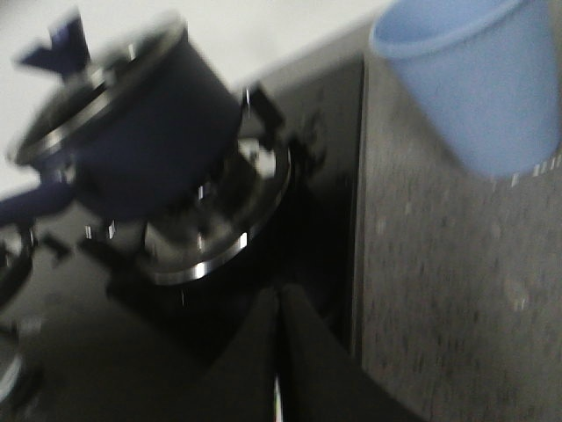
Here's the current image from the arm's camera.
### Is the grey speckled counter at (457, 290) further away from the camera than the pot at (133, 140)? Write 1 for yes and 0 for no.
0

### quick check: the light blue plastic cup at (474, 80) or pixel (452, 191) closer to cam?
The light blue plastic cup at (474, 80)

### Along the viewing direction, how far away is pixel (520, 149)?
22.9 cm

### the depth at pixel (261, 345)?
8.3 cm

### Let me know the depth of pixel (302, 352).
8.1 cm

